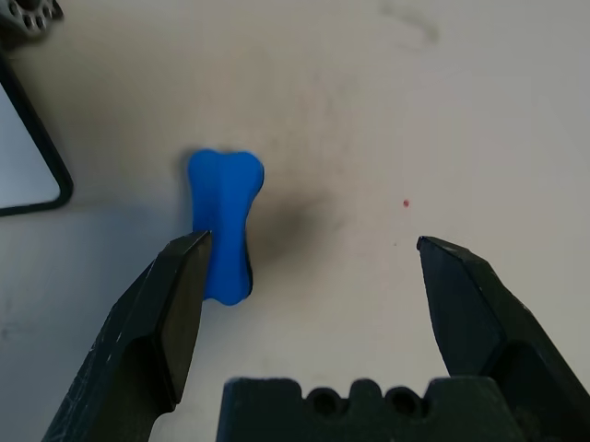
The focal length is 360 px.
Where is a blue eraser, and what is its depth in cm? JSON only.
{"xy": [226, 180], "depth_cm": 17.1}
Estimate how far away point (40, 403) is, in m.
0.191
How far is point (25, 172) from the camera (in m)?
0.170
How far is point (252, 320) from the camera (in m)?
0.195
